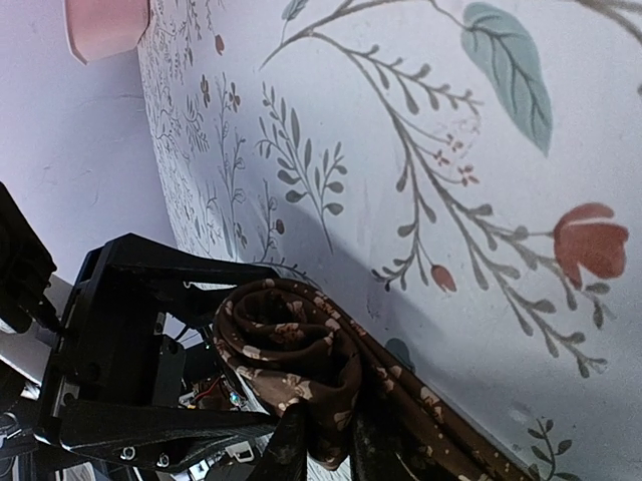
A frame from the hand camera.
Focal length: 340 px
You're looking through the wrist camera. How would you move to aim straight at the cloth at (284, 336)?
left: 1.2 centimeters, up: 2.1 centimeters
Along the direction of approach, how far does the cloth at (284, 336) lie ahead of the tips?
around 1.2 centimeters
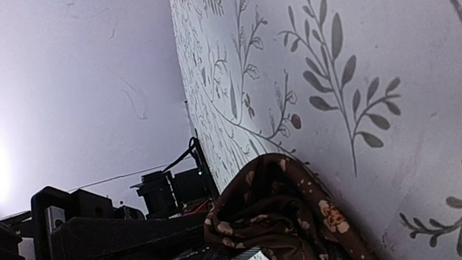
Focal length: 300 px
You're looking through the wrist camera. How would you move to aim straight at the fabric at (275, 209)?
left: 0.1 centimeters, up: 1.0 centimeters
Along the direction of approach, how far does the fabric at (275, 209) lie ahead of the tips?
around 1.3 centimeters
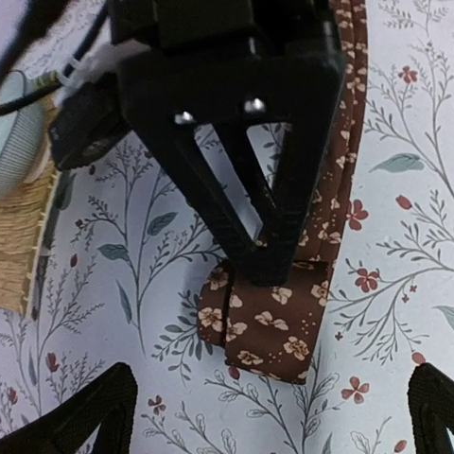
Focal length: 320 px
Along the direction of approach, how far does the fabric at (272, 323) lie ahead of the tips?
around 3.4 centimeters
